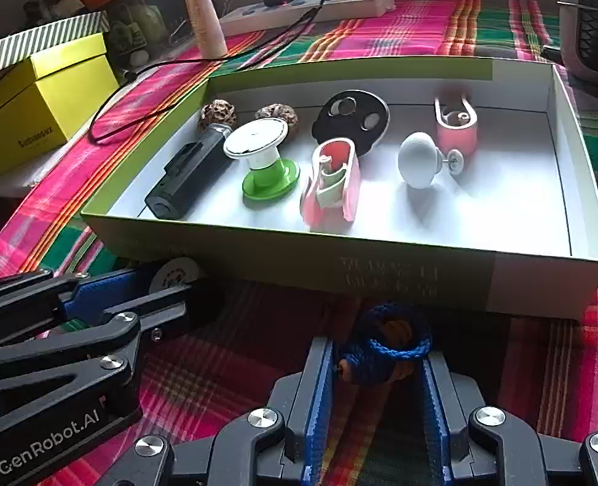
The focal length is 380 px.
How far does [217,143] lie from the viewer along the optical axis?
22.0 cm

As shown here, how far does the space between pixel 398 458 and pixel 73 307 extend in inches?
5.37

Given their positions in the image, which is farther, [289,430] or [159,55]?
[159,55]

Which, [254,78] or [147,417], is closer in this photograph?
[147,417]

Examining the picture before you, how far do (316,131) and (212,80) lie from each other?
0.364 ft

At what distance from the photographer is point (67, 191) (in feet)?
1.011

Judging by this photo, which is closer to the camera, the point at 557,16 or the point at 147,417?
the point at 147,417

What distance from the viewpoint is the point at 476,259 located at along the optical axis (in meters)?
0.103

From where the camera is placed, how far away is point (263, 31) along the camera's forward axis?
1.495 feet

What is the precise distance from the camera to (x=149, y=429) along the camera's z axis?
134 millimetres

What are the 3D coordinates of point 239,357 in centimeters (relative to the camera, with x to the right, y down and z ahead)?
(-2.5, 4.5, 14.4)

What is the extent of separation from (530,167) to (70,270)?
0.283 meters

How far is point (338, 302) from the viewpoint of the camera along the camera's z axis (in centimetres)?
14.6

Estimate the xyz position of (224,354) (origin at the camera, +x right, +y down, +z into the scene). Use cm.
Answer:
(-3.1, 4.4, 14.7)

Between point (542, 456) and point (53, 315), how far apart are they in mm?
179

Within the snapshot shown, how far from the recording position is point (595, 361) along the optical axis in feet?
0.314

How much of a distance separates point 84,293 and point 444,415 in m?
0.141

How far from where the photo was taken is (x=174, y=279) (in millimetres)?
156

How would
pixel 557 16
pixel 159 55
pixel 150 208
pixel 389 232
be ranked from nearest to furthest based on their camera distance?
pixel 389 232 < pixel 150 208 < pixel 557 16 < pixel 159 55

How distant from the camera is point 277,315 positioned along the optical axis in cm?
15.1

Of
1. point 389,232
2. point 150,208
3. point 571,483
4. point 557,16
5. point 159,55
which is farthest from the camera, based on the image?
point 159,55

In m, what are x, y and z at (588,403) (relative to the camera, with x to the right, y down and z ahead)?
(0.092, 0.054, 0.089)

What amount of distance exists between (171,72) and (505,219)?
0.442 metres
